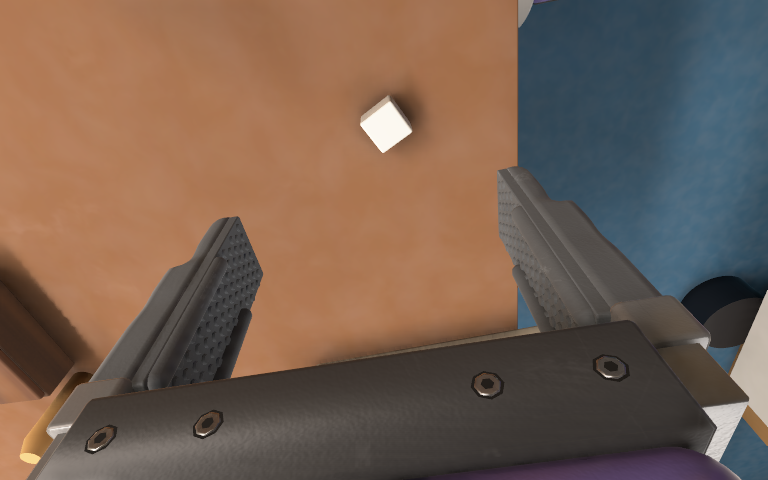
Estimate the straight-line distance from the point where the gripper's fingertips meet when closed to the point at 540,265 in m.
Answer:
0.07

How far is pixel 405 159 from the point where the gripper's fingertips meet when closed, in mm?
205

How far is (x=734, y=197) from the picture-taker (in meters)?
1.37

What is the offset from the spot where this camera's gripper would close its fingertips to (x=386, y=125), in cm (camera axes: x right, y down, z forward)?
(0.6, -8.2, 15.5)

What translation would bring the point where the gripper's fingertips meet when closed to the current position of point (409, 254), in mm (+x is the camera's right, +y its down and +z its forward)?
(30, 20, 247)

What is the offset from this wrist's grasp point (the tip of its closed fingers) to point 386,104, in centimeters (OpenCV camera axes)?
(0.6, -9.6, 14.7)

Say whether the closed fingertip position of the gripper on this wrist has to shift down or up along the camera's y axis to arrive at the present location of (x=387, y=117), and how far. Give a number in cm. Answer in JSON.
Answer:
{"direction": "up", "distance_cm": 8.7}

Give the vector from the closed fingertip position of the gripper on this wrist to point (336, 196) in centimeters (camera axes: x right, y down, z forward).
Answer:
(-3.9, -3.4, 21.1)

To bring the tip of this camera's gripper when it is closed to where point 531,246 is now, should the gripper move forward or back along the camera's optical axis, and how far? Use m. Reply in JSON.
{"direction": "back", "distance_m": 0.047}

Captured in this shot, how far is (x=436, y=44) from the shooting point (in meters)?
0.30

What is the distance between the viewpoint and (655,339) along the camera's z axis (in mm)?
70

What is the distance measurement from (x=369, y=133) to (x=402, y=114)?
0.098 ft

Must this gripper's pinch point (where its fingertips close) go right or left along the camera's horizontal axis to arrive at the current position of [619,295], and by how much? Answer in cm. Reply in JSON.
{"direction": "right", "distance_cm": 5.2}

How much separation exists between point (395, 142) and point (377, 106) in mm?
31

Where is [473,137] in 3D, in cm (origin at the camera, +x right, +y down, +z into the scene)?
(7.5, -8.6, 33.8)

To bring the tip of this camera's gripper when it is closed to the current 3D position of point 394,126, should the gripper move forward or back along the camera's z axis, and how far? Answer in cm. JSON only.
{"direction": "forward", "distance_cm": 15.6}

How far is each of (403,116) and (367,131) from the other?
0.099ft

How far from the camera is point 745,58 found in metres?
1.13

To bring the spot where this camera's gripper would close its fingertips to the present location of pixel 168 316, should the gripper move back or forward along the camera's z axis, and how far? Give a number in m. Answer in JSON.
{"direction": "back", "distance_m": 0.050}

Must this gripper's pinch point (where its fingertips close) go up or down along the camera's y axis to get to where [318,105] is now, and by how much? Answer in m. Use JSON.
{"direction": "up", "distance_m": 0.102}
